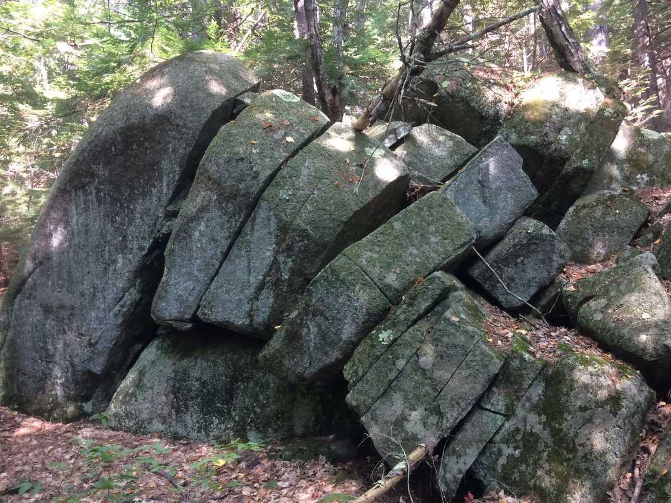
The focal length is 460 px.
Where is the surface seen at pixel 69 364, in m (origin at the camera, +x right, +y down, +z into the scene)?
(-4.86, 2.07, 8.39)

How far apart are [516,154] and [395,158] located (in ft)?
6.36

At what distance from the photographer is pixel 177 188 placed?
836cm

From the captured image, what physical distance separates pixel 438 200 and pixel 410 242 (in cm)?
84

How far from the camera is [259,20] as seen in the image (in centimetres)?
1248

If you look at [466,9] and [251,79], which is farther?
[466,9]

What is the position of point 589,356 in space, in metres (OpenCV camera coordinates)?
(3.04, 1.26, 5.42)

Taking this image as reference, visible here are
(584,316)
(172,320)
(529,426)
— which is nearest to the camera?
(529,426)

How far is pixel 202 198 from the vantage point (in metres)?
7.51

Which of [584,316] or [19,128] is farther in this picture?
[19,128]

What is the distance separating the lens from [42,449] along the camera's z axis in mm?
7046

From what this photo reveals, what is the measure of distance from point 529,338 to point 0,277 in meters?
15.0

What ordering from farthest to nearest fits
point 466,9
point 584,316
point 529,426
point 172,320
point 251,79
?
1. point 466,9
2. point 251,79
3. point 172,320
4. point 584,316
5. point 529,426

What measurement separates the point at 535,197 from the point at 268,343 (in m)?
4.73

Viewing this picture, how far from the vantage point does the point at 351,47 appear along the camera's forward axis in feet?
38.5

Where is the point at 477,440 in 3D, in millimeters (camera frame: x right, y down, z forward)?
(1664, 2222, 5311)

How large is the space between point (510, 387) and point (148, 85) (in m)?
8.06

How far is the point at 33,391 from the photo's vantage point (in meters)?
8.44

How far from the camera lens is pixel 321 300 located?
6.17m

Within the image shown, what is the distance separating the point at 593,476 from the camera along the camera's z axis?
188 inches

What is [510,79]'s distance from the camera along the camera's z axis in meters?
9.28

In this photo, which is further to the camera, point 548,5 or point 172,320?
point 548,5

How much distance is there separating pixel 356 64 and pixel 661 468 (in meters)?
10.4
